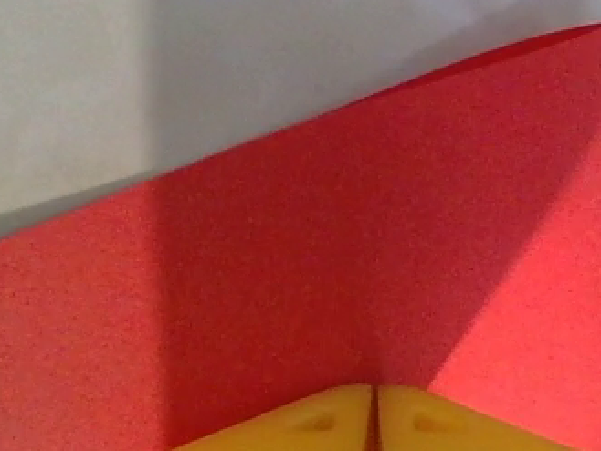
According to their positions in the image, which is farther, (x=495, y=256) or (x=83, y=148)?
(x=495, y=256)

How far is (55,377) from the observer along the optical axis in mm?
76

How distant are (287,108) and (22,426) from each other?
0.04 m

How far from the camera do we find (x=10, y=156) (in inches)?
2.59

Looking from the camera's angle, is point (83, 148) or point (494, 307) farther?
point (494, 307)

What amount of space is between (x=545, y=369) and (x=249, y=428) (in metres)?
0.05

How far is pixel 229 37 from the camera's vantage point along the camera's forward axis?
6.9 cm

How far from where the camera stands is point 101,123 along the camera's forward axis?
0.07 meters

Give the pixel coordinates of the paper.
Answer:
[397,207]

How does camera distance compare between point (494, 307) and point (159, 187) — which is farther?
point (494, 307)

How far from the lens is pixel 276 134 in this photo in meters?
0.07

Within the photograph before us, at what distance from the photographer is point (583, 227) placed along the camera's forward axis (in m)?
0.10

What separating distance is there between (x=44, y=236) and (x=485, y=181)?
0.166 feet

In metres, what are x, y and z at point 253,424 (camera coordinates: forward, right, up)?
(0.081, -0.005, -0.022)

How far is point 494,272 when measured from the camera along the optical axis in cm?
9.4

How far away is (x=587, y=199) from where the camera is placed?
96 millimetres

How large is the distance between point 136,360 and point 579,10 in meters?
0.07

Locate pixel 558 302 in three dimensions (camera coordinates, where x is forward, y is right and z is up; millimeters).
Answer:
(101, 37, -11)
